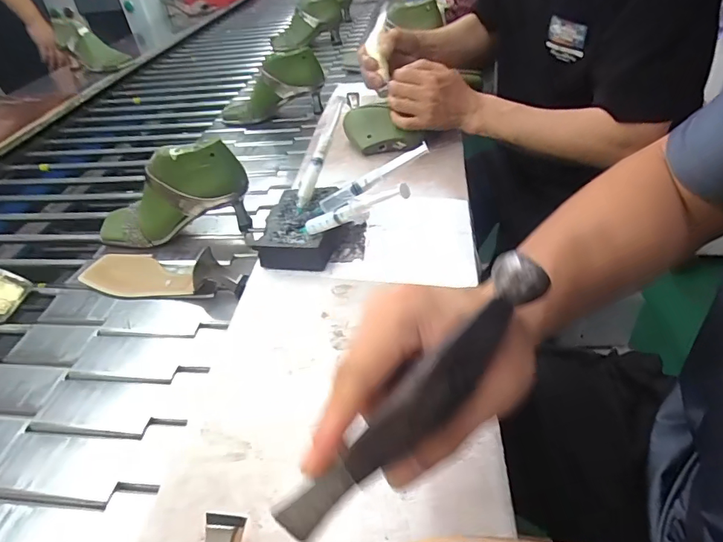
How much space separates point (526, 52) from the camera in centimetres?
76.8

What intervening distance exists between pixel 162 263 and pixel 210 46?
1437 millimetres

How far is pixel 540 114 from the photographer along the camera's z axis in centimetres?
68.1

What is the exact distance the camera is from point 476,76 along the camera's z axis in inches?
29.81

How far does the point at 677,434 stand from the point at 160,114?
4.114 ft

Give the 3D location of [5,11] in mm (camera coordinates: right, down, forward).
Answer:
(-1190, -870, 1527)

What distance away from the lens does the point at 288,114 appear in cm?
101.5

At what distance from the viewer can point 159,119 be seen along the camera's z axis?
115.1 centimetres

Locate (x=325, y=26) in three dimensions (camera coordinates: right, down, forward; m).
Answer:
(-0.116, -0.782, 1.460)

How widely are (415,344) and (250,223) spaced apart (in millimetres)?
545

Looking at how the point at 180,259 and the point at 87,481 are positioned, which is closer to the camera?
the point at 87,481

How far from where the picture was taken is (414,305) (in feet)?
0.72

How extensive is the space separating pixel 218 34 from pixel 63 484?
186.5cm

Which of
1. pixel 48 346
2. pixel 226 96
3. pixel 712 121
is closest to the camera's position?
pixel 712 121

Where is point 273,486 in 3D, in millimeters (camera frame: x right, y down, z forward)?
(-63, 156, 330)

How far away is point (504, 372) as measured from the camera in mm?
216

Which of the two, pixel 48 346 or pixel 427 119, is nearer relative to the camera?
pixel 48 346

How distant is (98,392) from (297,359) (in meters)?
0.23

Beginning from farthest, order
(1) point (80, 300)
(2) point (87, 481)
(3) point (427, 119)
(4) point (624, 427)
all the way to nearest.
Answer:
(3) point (427, 119) > (1) point (80, 300) > (4) point (624, 427) > (2) point (87, 481)

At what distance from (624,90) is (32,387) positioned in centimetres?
83.3

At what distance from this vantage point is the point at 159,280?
1.971ft

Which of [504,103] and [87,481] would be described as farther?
[504,103]

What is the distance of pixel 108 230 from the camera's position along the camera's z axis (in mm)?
690
